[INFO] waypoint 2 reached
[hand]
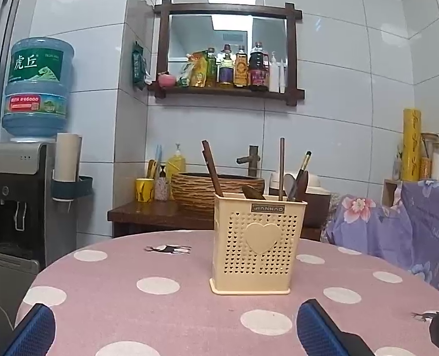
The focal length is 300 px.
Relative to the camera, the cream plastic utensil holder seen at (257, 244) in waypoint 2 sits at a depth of 45.9 centimeters.
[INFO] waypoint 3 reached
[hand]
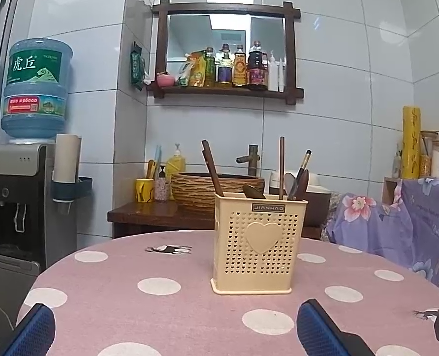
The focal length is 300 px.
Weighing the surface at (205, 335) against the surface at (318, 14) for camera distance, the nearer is the surface at (205, 335).
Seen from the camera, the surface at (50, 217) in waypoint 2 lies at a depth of 94.8 centimeters.
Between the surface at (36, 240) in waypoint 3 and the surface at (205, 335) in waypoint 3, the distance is 83.5 centimeters.
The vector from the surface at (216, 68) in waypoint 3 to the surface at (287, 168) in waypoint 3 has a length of 61.3 centimeters.
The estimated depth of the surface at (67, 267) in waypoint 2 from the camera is 49.4 centimeters.
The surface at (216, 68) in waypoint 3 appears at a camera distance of 143.3 centimeters.
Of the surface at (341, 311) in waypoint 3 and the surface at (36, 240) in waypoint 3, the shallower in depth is the surface at (341, 311) in waypoint 3.
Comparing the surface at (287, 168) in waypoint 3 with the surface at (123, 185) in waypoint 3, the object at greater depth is the surface at (287, 168) in waypoint 3.
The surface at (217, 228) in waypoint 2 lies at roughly 45.9 centimeters from the camera.
